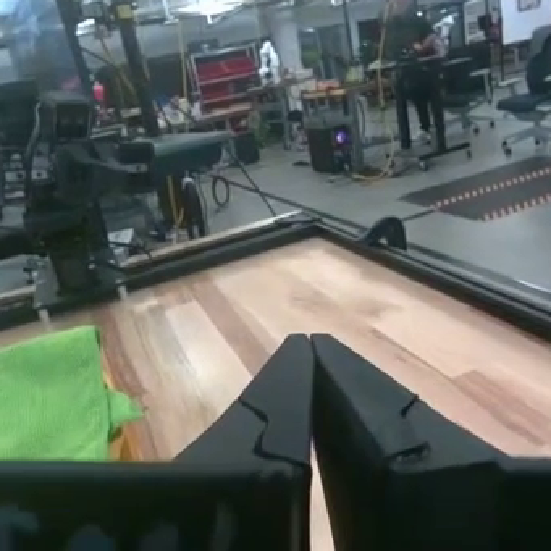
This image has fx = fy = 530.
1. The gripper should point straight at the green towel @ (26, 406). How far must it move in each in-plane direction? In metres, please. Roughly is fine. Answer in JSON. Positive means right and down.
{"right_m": -0.16, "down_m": 0.14}
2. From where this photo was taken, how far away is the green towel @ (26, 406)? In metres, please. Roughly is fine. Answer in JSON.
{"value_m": 0.33}
